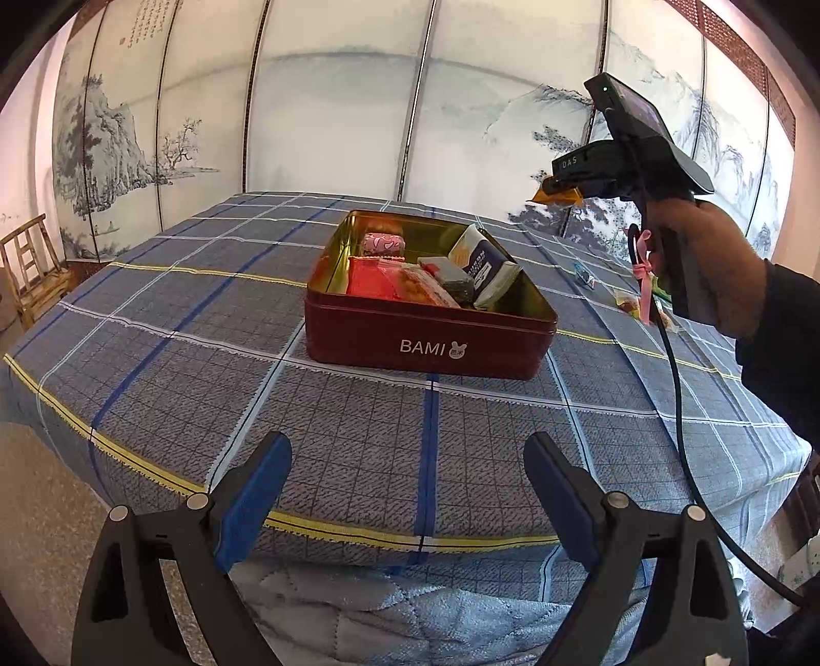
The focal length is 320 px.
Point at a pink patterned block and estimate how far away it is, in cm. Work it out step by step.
Pixel: (383, 244)
Edges: (361, 244), (405, 245)
Size in the image = sqrt((405 - 361)^2 + (245 - 244)^2) = 44 px
Real size: about 5.3 cm
Distance = focal length * real size / size in the image = 320 * 5.3 / 44 = 38.5 cm
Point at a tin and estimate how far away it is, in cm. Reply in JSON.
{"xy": [426, 344], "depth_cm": 20.6}
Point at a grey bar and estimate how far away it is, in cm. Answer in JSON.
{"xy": [451, 279], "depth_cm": 29.0}
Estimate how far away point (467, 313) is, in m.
0.193
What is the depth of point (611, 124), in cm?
16.1
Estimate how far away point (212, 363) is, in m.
0.190
